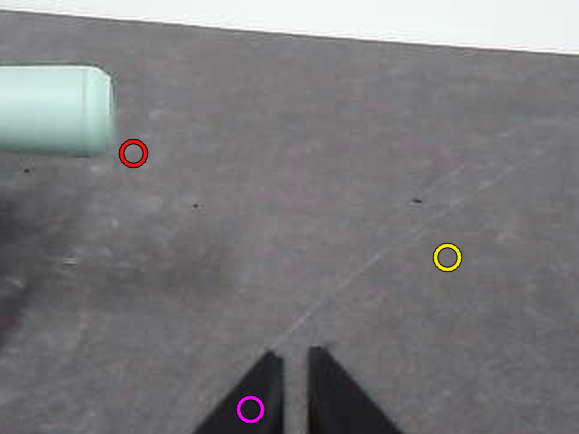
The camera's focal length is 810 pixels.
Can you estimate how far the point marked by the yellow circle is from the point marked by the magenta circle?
From the point marked by the magenta circle to the point marked by the yellow circle it is 329 mm.
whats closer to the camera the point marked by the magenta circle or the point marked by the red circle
When the point marked by the magenta circle and the point marked by the red circle are compared by distance to the camera, the closer is the point marked by the magenta circle.
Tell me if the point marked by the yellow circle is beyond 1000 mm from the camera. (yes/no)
no
